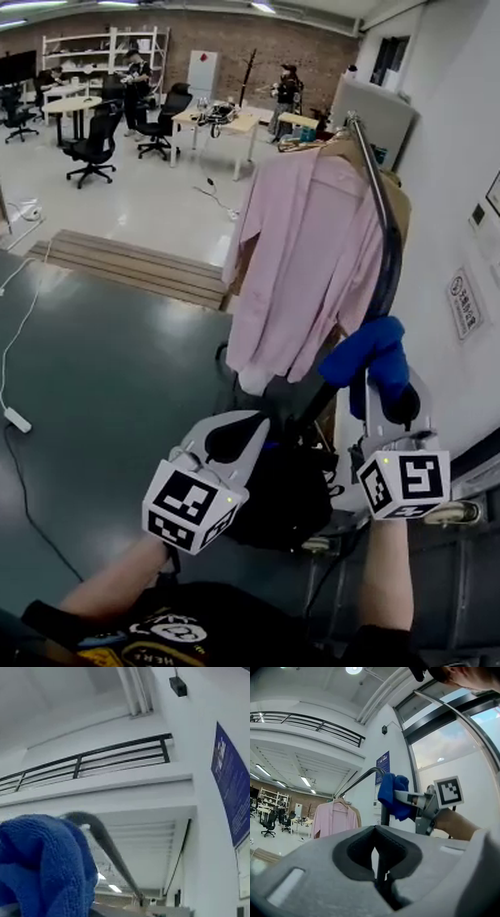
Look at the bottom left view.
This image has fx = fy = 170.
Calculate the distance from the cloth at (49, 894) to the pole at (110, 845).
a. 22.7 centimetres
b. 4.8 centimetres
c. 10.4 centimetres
a
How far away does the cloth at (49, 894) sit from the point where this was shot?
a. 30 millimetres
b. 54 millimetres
b
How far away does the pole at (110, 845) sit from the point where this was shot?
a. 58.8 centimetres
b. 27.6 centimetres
b
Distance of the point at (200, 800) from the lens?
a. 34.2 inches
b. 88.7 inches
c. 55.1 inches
c
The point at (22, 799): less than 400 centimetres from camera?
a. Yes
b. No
a
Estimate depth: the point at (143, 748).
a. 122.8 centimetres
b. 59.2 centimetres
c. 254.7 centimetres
c
